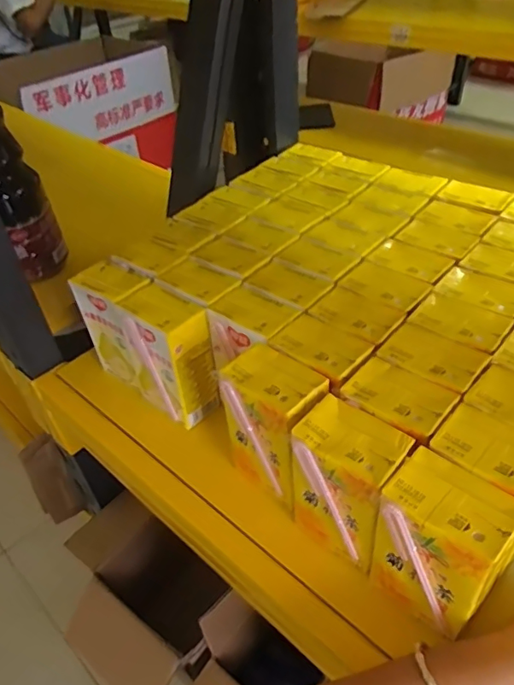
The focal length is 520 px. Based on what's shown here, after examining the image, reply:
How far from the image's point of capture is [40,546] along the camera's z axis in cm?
114.7

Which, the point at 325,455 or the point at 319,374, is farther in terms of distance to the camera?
the point at 319,374

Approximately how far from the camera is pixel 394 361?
346mm

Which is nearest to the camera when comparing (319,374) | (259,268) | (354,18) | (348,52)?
(319,374)

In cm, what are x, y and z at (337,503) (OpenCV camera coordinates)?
(5.0, 10.1, 31.2)

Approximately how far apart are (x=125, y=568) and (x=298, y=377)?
40.4 cm

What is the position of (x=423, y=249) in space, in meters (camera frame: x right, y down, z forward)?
(0.142, -0.076, 0.454)

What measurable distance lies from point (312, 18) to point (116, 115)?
2.320ft

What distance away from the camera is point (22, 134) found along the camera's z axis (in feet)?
3.019

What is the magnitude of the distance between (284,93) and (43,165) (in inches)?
21.51

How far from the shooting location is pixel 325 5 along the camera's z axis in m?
1.595

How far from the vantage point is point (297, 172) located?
23.21 inches

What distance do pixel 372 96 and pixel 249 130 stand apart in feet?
6.897

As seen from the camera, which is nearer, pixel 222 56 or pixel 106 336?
pixel 106 336

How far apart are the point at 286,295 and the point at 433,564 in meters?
0.225

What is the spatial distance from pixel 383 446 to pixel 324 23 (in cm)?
163.8

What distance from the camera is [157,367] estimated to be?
1.399 ft

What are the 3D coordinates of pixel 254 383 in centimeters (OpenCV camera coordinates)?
(-0.1, 2.9, 34.2)

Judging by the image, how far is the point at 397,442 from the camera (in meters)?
0.293

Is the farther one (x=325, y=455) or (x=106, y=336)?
(x=106, y=336)

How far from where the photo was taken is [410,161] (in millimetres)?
2017

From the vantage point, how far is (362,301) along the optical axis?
1.313 ft

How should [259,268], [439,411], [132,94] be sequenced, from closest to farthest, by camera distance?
[439,411], [259,268], [132,94]
